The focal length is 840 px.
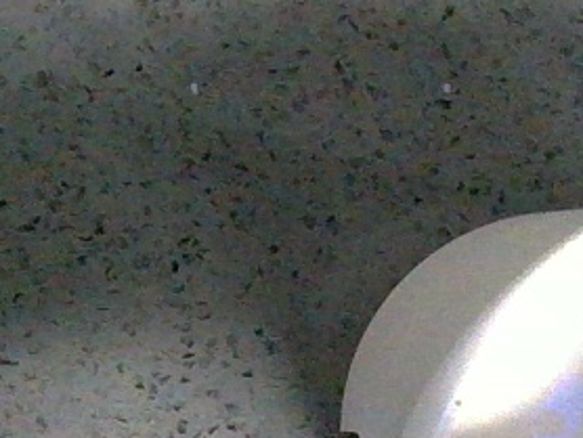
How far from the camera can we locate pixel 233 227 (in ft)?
0.562

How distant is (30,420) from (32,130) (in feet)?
0.193

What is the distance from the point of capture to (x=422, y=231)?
0.173 m

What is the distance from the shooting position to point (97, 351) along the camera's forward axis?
6.68 inches

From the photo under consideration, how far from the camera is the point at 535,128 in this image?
0.174 metres

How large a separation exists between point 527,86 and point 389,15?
3.2 cm

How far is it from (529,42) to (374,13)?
0.033m

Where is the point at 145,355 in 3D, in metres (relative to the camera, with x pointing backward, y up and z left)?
(-0.170, -0.028, 0.030)

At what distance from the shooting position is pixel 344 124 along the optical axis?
0.568ft

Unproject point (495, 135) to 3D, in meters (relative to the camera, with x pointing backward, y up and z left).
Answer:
(-0.174, 0.017, -0.042)

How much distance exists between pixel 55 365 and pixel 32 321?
10 mm

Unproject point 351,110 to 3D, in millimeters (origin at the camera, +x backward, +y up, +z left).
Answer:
(-173, 22, -12)

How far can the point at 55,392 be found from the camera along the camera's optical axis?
0.555ft

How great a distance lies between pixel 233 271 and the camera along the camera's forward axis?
0.171 m

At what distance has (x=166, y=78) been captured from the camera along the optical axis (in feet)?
0.566

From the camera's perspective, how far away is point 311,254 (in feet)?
0.564

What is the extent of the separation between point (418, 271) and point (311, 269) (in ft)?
0.071
